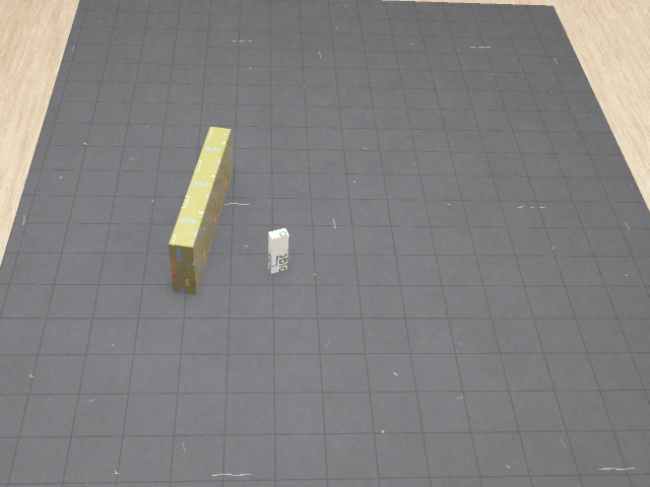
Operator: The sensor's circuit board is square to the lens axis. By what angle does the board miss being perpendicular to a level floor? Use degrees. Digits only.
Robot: 45
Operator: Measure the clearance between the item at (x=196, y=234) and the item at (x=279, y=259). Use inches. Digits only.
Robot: 2.4
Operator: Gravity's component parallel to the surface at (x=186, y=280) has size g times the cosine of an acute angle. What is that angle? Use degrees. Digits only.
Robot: 0
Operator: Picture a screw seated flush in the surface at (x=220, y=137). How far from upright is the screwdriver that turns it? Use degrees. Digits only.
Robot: 1
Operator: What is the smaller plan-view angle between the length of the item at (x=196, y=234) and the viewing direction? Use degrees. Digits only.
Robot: 3
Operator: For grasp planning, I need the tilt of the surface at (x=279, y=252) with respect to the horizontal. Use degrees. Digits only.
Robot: 90
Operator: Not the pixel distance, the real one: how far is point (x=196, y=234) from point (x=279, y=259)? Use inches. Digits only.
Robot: 3.6
